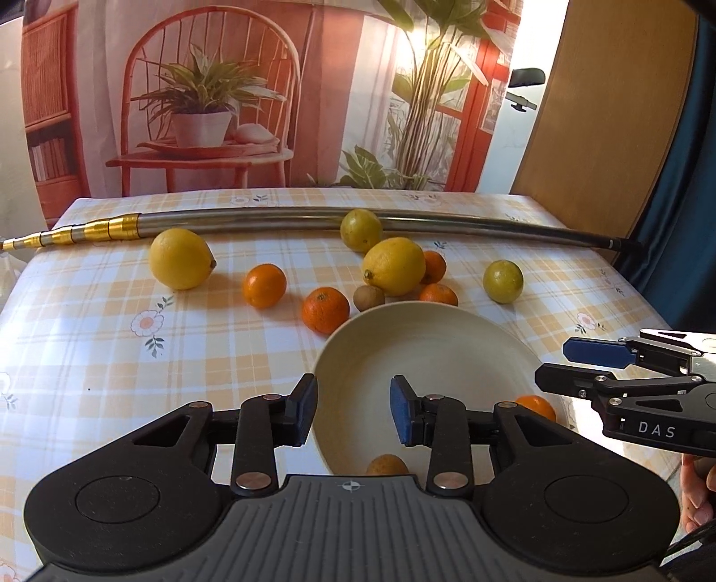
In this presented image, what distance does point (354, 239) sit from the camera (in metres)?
0.354

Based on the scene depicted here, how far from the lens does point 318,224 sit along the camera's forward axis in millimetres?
383

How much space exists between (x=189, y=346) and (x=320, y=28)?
669 millimetres

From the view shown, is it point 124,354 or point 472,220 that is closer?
point 124,354

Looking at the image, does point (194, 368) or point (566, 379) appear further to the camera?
point (194, 368)

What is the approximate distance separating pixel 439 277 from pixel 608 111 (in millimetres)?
600

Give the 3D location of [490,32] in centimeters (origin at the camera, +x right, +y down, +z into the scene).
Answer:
(32.7, -64.2, 55.0)

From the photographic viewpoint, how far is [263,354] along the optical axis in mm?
253

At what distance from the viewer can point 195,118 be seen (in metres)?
0.605

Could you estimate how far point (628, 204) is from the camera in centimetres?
53.2

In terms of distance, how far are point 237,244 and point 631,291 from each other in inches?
24.66

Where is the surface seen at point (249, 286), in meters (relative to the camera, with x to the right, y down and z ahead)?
(-0.086, -0.013, 0.270)

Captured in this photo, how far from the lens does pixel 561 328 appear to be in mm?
332

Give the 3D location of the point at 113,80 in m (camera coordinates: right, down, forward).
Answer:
(-0.530, -0.491, 0.474)

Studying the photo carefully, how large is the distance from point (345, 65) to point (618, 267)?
79.6 cm

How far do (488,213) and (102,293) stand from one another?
57.3cm

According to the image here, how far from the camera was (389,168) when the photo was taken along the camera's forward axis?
0.786 m

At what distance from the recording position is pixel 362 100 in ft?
2.163

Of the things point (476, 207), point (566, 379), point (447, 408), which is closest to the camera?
point (447, 408)

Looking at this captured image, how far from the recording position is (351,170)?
0.781 m

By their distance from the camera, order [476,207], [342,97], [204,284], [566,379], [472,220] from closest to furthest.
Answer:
[566,379] < [204,284] < [472,220] < [476,207] < [342,97]

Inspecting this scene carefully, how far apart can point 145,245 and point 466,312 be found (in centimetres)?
35.0

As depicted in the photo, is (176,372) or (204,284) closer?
(176,372)
